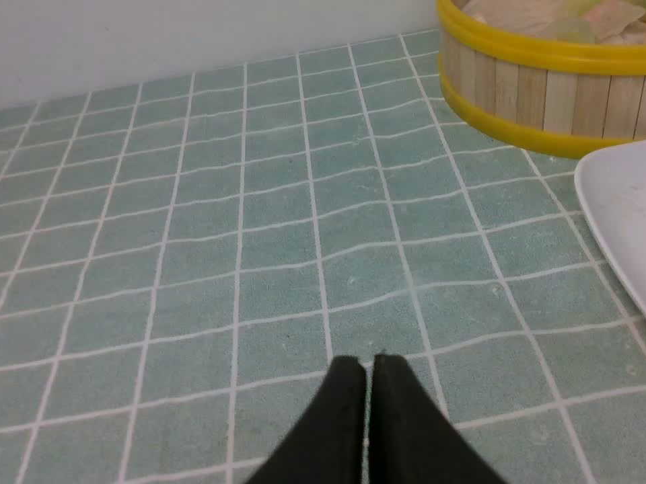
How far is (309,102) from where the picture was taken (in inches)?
19.53

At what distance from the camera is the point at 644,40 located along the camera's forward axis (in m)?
0.402

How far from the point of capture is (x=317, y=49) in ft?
1.872

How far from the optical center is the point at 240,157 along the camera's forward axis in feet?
1.474

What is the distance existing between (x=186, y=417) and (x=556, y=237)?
0.698 feet

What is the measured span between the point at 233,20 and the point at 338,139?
0.181 metres

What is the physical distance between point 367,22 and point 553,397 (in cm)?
40.8

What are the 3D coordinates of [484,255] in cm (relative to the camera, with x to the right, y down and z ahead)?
(8.8, 0.7, 32.7)

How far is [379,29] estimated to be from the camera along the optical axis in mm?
563

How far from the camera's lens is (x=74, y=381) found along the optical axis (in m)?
0.312

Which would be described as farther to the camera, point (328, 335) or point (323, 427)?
point (328, 335)

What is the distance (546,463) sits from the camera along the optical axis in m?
0.231

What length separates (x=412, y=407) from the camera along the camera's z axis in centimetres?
9.1

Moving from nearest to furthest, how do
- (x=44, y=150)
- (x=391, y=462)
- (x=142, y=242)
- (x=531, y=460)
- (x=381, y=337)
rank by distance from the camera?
1. (x=391, y=462)
2. (x=531, y=460)
3. (x=381, y=337)
4. (x=142, y=242)
5. (x=44, y=150)

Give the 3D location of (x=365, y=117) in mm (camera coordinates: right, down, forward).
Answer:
(32, -95, 462)

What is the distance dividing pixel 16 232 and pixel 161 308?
149 mm

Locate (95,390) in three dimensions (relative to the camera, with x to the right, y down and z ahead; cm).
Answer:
(-11.1, 7.3, 30.5)

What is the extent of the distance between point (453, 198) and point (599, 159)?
85mm

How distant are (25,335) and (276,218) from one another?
15.5 cm

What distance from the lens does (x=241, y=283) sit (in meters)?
0.346

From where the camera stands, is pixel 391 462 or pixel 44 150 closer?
pixel 391 462

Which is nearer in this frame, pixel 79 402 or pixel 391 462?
pixel 391 462

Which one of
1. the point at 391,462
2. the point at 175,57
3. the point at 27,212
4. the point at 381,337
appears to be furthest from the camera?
the point at 175,57
